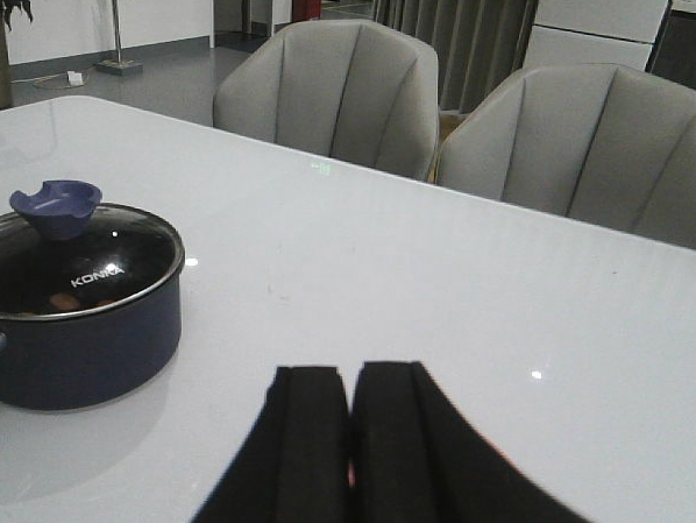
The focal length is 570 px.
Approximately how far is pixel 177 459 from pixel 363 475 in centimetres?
34.3

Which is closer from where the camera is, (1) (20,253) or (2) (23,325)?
(2) (23,325)

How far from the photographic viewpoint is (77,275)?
1.307 ft

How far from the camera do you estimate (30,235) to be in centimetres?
43.7

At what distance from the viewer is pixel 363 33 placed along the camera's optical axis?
45.30 inches

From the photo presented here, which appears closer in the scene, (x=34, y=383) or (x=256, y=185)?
(x=34, y=383)

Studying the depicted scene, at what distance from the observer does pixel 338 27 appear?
3.828 ft

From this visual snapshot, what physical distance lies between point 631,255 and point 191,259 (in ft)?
1.752

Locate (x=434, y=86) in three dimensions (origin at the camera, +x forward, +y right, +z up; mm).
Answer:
(1069, 163, 328)

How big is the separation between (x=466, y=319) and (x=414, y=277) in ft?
0.278

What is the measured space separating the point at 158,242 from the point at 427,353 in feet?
0.826

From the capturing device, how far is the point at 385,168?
1.114 m

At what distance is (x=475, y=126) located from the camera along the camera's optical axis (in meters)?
1.020

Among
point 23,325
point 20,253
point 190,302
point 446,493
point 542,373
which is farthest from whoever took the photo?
point 190,302

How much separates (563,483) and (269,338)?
0.260 meters

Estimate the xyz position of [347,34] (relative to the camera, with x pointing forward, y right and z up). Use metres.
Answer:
(1.159, -0.001, 0.462)

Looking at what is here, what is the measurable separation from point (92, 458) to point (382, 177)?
596 millimetres

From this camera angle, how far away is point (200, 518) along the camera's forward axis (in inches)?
2.81

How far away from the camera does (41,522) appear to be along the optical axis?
342 millimetres

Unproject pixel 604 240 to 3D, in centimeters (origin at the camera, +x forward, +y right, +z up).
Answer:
(75.3, 33.6, 2.8)

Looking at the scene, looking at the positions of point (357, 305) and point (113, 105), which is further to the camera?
point (113, 105)

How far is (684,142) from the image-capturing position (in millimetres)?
920

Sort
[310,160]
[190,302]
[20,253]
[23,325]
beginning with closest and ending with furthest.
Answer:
[23,325] → [20,253] → [190,302] → [310,160]
